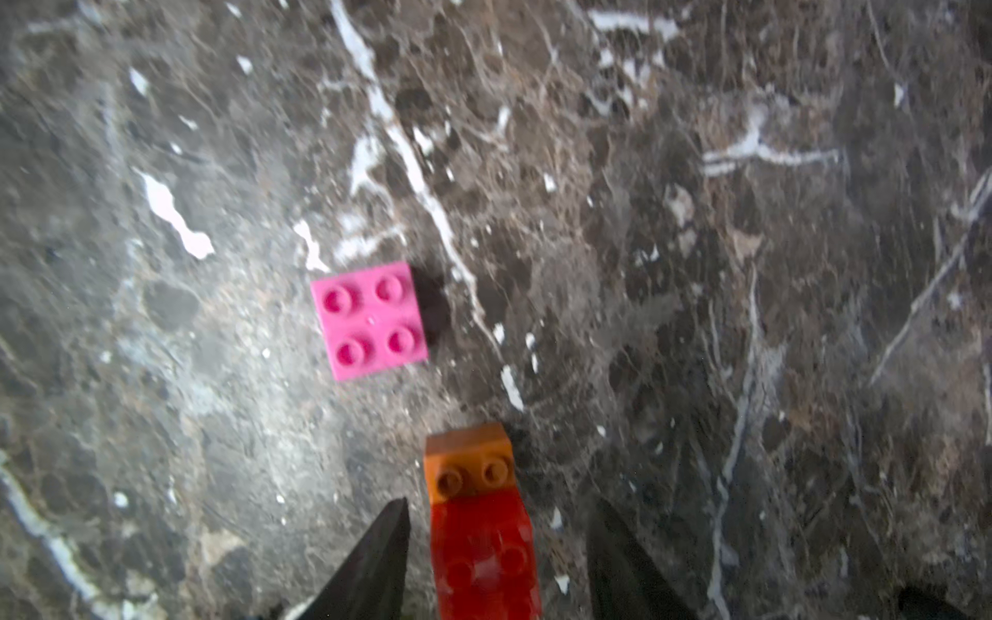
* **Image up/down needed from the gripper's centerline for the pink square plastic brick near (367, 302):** up
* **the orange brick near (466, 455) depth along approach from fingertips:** 1 inch
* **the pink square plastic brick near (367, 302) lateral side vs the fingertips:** left
